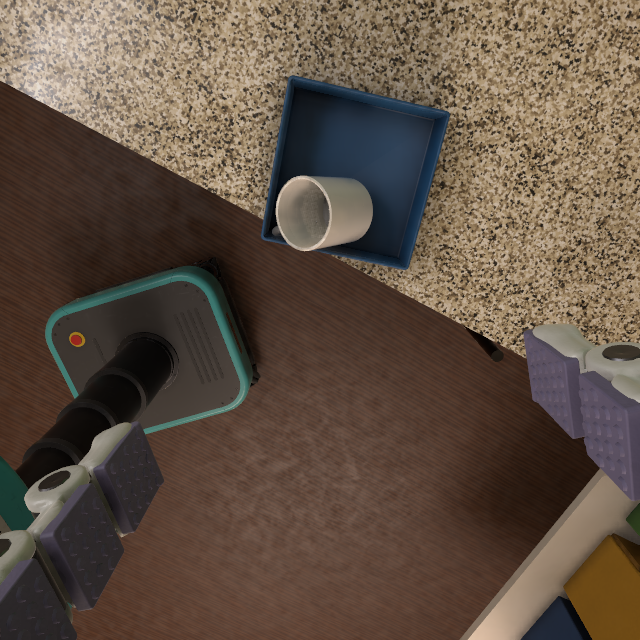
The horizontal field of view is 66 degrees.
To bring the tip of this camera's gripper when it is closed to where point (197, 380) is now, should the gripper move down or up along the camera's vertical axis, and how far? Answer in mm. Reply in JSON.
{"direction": "down", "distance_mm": 162}

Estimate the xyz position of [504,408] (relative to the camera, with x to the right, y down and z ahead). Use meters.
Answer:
(0.683, 0.328, 1.806)

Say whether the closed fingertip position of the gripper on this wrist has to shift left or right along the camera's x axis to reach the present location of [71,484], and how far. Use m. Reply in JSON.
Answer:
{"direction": "left", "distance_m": 0.065}

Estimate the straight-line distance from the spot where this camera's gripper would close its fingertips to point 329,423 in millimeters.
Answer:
1722

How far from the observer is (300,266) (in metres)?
1.651

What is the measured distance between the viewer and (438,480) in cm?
190.2

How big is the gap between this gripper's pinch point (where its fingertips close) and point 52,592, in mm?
81

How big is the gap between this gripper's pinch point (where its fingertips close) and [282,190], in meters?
0.498

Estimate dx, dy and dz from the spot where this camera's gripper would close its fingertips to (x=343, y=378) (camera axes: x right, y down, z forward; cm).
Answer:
(8.1, 18.6, 162.8)

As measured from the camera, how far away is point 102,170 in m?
1.563

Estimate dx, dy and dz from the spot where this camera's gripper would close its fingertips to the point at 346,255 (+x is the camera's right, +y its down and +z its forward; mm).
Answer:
(31, -112, 496)

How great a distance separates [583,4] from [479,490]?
170.7 centimetres

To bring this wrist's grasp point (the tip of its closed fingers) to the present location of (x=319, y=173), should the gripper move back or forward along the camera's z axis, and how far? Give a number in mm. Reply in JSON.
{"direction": "forward", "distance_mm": 527}

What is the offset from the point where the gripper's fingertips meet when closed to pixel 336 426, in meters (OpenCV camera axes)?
(0.058, 0.374, 1.687)

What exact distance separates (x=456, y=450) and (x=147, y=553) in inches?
52.45

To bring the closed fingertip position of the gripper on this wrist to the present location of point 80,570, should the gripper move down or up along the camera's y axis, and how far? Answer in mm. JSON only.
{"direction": "down", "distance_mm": 29}

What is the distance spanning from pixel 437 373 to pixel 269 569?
3.601 feet

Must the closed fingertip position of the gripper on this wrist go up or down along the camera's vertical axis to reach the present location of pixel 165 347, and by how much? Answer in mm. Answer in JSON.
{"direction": "down", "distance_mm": 56}

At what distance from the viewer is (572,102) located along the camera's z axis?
64.8 cm

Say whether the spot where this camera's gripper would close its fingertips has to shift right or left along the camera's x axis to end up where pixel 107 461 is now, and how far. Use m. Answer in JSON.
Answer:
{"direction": "left", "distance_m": 0.060}
